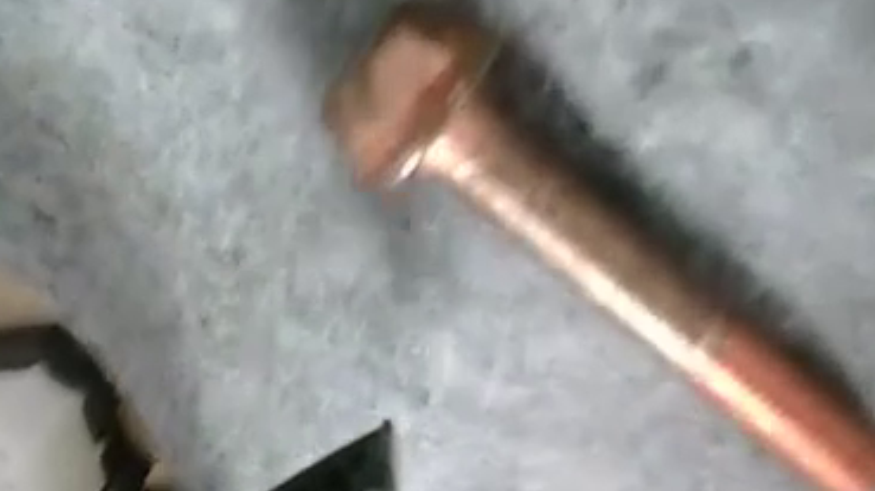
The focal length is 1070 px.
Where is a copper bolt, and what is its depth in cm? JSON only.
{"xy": [596, 247], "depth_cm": 11.3}
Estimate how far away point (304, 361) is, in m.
0.155
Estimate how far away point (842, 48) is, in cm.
9.5
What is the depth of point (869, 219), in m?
0.106
